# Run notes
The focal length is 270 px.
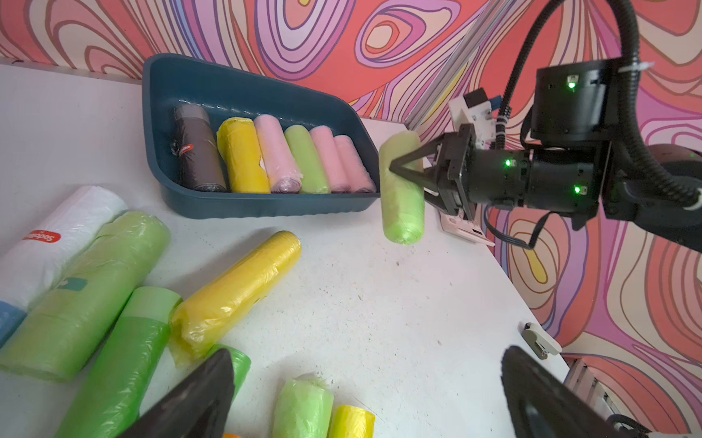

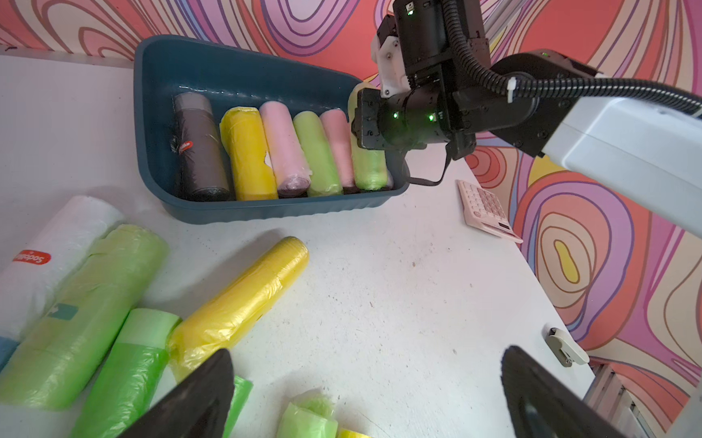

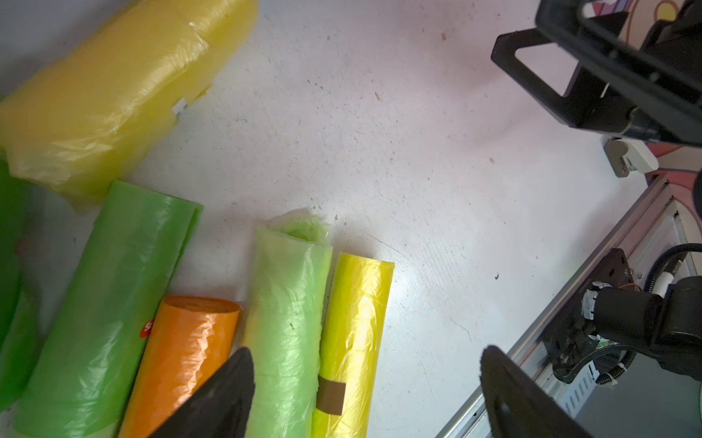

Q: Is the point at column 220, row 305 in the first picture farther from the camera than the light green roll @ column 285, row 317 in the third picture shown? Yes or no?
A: yes
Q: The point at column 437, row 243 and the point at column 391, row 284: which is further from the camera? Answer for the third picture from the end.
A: point at column 437, row 243
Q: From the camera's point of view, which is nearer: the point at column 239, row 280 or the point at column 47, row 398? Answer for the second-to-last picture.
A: point at column 47, row 398
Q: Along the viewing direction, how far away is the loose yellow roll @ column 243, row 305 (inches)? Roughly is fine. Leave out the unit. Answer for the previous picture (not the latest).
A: 11
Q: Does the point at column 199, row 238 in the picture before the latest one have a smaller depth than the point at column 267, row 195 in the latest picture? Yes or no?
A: no
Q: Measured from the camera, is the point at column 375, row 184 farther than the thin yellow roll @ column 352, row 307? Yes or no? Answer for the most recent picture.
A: yes
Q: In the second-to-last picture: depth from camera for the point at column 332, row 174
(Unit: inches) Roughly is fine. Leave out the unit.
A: 16
